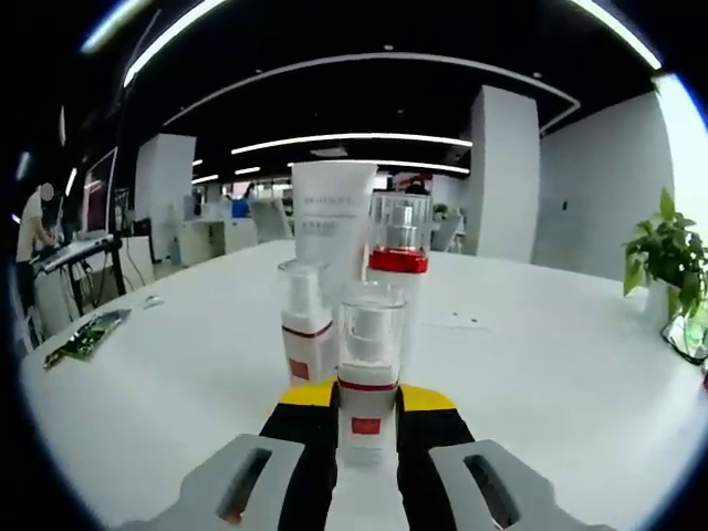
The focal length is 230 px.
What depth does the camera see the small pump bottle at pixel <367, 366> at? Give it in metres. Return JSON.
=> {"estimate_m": 0.093}
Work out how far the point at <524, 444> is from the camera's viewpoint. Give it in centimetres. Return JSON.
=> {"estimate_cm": 12.2}
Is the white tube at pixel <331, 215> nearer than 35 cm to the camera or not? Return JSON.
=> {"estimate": true}
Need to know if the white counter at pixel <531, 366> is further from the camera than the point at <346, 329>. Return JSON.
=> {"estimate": true}
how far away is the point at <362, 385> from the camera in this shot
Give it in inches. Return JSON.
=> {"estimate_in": 3.7}
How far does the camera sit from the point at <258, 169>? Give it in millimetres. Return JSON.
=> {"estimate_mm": 4744}
